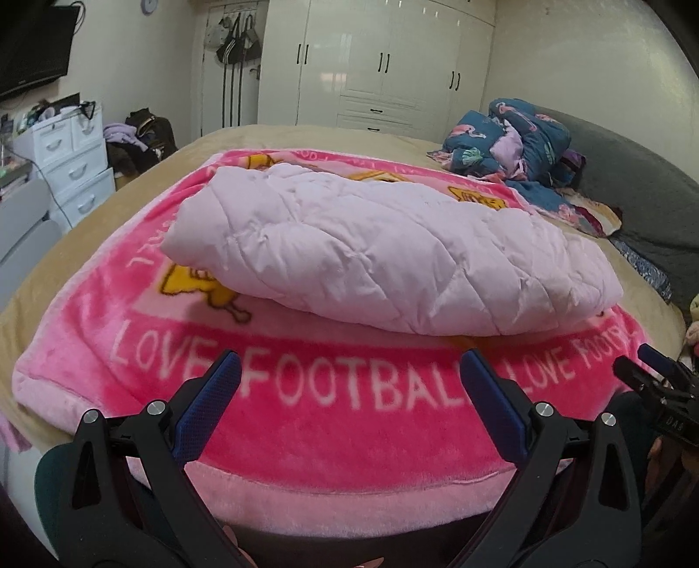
How far from the point at <321, 455> is the pale pink quilted garment at <380, 249>? Don't guess: give "N/A" if it isn't shown.
Answer: That's roughly 170 mm.
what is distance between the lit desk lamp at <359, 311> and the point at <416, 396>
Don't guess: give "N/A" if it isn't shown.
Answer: N/A
Compute the depth of the point at <403, 256> in camera coordinates.
Answer: I'd say 218 mm.
State how much farther from the camera the point at <553, 391> is than the point at <311, 429>.
Answer: It's 37 mm deeper.
